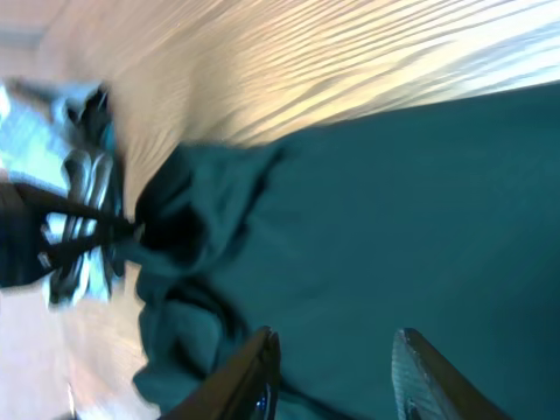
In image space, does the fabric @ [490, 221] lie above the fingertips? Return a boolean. true
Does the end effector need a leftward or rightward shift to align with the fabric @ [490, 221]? right
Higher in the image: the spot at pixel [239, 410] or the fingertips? the fingertips
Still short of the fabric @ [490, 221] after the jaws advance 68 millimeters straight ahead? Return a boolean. true
